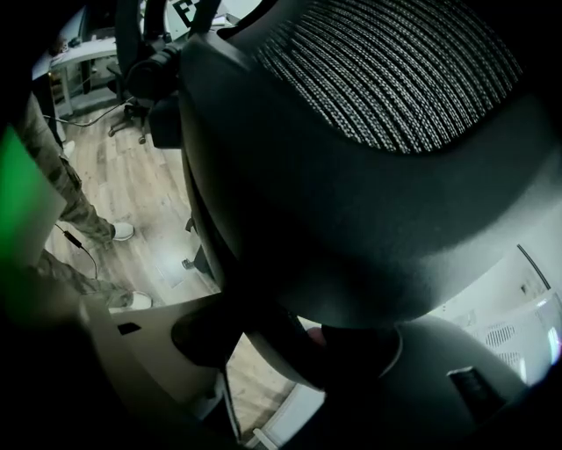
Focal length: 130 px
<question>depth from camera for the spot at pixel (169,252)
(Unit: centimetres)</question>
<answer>Approx. 73.0cm.</answer>
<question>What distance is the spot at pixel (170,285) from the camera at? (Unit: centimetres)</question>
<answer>Approx. 66.4cm.</answer>
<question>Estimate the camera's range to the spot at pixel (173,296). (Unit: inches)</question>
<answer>Approx. 25.5in.</answer>
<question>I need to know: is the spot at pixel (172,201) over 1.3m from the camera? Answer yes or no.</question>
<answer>No.</answer>
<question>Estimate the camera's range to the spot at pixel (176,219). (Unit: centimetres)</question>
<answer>Approx. 82.9cm.</answer>
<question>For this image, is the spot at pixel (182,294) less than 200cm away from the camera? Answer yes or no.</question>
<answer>Yes.</answer>
